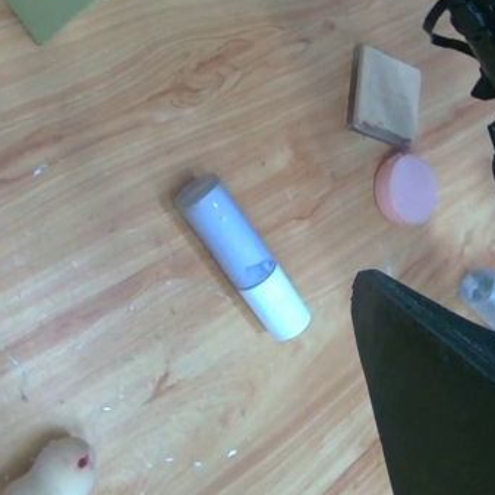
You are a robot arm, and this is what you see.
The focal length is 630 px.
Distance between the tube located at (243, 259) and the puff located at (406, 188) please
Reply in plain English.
My estimate is 173 millimeters.
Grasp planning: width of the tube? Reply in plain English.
32 millimeters wide.
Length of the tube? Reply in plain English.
About 121 millimeters.
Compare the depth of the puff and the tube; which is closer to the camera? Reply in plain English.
Going with the tube.
